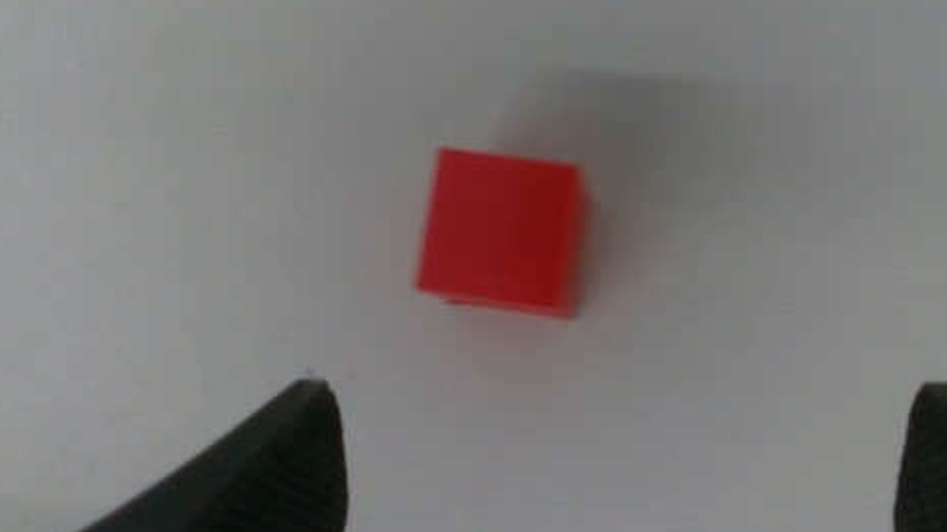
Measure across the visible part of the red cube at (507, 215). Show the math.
Real span ≈ 4.7 cm
Edge pixels: (494, 306), (516, 156)
Apparent span = √((516 - 494)² + (306 - 156)²) = 152 px
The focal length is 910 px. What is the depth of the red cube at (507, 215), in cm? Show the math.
Distance from the camera = focal length · real span / apparent span = 910 · 4.7 / 152 = 28.1 cm
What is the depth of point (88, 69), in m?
0.376
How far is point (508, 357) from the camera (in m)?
0.345
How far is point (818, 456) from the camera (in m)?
0.331
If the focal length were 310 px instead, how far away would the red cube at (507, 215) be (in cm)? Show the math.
Distance from the camera = focal length · real span / apparent span = 310 · 4.7 / 152 = 9.6 cm
